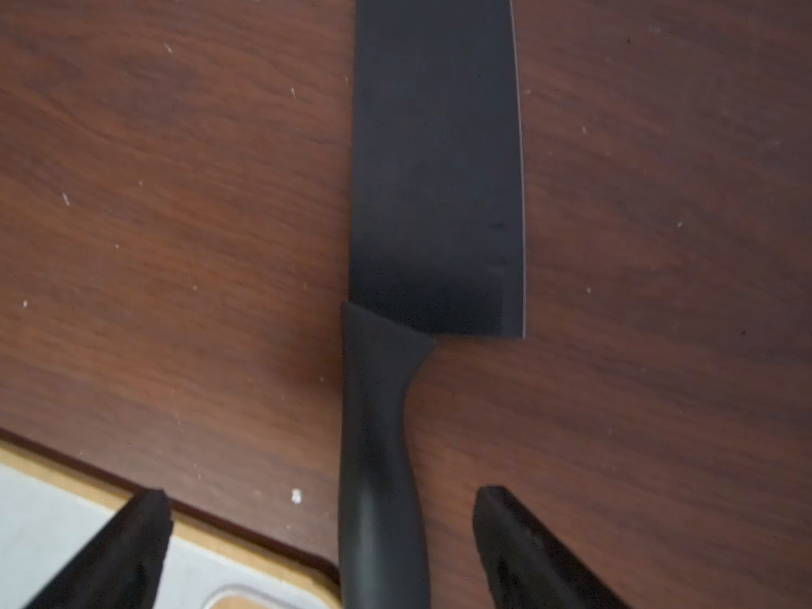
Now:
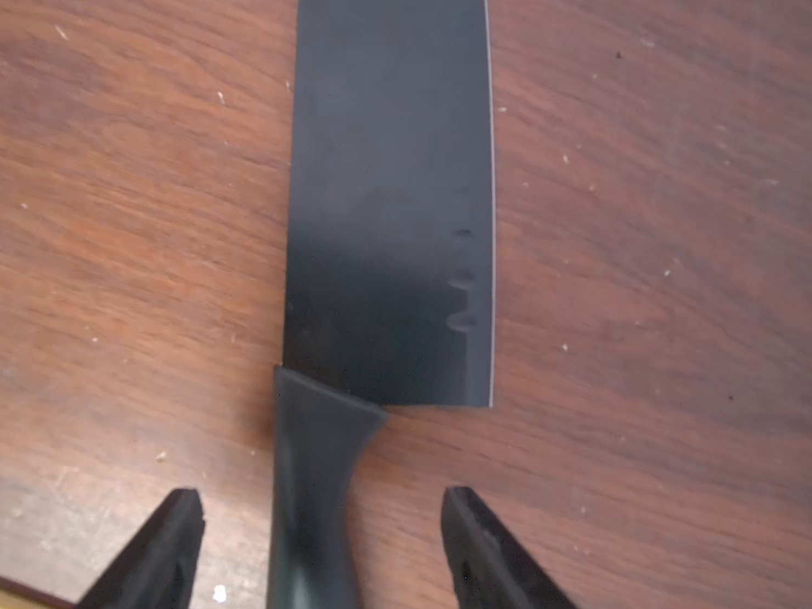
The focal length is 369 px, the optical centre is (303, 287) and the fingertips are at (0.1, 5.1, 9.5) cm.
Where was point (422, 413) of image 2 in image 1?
[464, 346]
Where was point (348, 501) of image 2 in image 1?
[404, 419]
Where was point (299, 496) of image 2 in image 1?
[364, 413]
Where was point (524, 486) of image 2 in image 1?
[555, 409]
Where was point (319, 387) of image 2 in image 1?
[379, 319]
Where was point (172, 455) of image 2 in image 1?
[257, 380]
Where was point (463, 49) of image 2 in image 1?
[492, 43]
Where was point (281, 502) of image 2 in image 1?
[349, 418]
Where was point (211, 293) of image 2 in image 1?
[286, 249]
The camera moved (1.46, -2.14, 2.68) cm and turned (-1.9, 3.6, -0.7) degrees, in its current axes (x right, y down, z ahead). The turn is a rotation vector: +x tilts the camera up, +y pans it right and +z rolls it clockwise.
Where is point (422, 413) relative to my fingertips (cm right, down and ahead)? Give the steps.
Same point in image 1: (464, 346)
Lens distortion: small
Corrected for the turn = (464, 346) rotated by (1.9, -3.6, 0.7) degrees = (436, 334)
Shift in y = 334 - 413 = -79 px
Pixels from centre = 334 - 287 = 47 px
Depth = (focal length * move down - pixels from centre * move ahead) / shift = (369 * (-2.14) - 47 * 2.68) / (-79) = (-789.66 - 125.96) / (-79) = -915.62 / (-79) = 11.6 cm
Right of the camera ≈ 3.7 cm
Down from the camera ≈ 3.7 cm
Offset = (right, down, depth) - fingertips = (3.7, 3.7, 11.6) - (0.1, 5.1, 9.5) = (3.6, -1.4, 2.1) cm
Is that point where the fingertips would close? no
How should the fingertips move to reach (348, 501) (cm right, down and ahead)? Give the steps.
Same point in image 1: (404, 419)
Lens distortion: small
Corrected for the turn = (404, 419) rotated by (1.9, -3.6, 0.7) degrees = (377, 405)
Shift in y = 405 - 501 = -96 px
Pixels from centre = 405 - 287 = 118 px
Depth = (focal length * move down - pixels from centre * move ahead) / shift = (369 * (-2.14) - 118 * 2.68) / (-96) = (-789.66 - 316.24) / (-96) = -1105.9 / (-96) = 11.5 cm
Right of the camera ≈ 1.4 cm
Down from the camera ≈ 6.2 cm
Offset = (right, down, depth) - fingertips = (1.4, 6.2, 11.5) - (0.1, 5.1, 9.5) = (1.3, 1.1, 2.0) cm
Is that point where the fingertips would close? no
